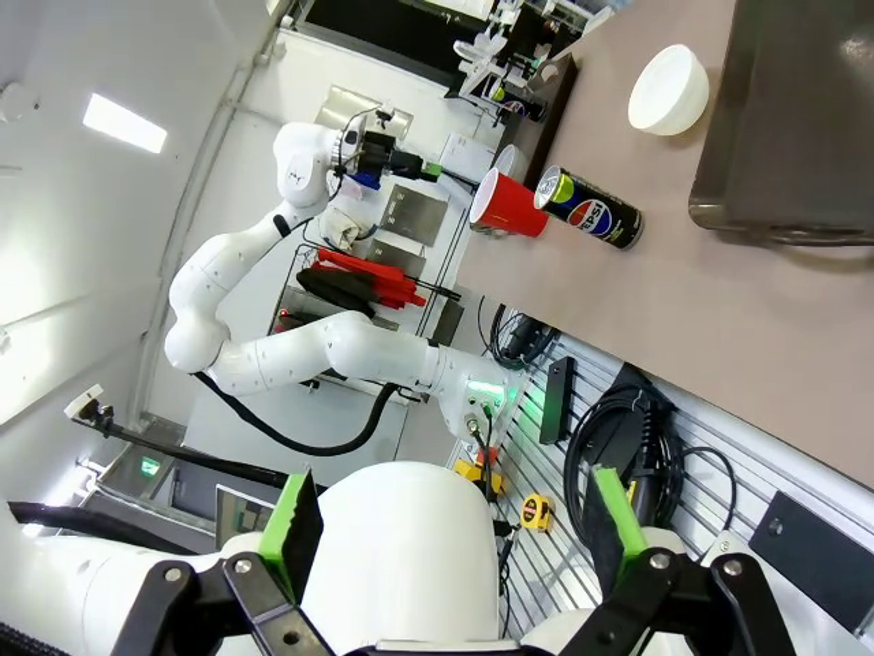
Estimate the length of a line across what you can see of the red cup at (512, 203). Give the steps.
Physical size ≈ 8.5 cm
Edge pixels: (499, 230), (522, 185)
Apparent size = √((522 − 499)² + (230 − 185)²) = 51 px
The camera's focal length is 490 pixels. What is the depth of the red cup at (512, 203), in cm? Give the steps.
Distance = focal length × physical size ÷ apparent size = 490 × 8.5 ÷ 51 = 81.7 cm
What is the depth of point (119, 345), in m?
3.470
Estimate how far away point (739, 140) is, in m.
0.377
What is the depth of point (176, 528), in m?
3.310
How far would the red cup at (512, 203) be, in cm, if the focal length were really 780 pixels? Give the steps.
Distance = focal length × physical size ÷ apparent size = 780 × 8.5 ÷ 51 = 130.0 cm
